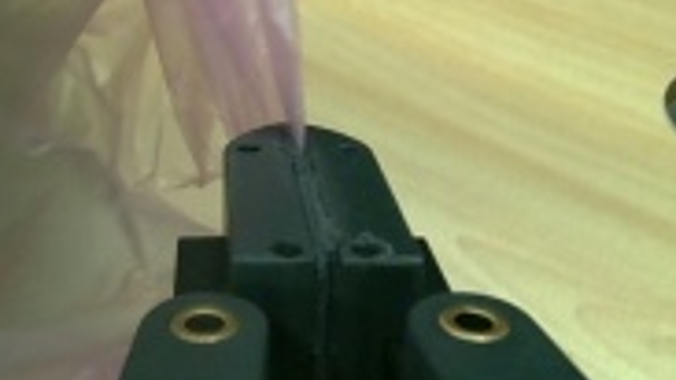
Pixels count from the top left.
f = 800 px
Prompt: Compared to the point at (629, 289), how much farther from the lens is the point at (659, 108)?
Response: 4.3 cm

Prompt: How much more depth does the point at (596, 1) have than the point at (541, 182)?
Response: 5.7 cm

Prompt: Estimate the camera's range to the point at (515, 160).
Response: 27.5 cm

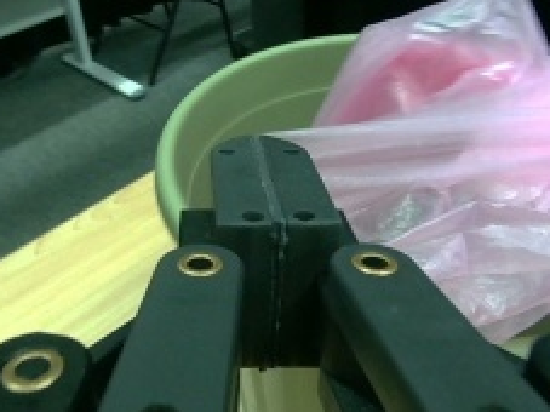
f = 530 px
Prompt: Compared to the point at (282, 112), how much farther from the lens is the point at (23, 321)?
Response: 7.2 cm

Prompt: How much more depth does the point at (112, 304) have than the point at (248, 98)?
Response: 10.8 cm

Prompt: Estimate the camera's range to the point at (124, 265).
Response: 43.8 cm

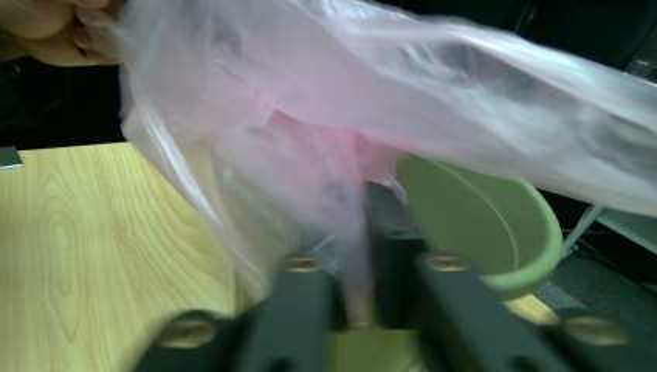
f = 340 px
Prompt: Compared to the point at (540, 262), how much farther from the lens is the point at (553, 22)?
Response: 142.8 cm

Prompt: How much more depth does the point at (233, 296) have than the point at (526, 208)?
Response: 12.0 cm

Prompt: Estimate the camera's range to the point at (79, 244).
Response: 34.8 cm

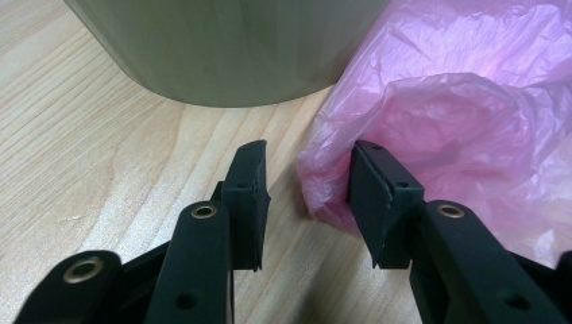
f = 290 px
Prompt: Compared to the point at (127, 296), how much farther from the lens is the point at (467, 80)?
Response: 4.6 cm

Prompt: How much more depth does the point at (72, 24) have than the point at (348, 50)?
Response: 5.5 cm

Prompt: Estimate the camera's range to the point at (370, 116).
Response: 10.3 cm

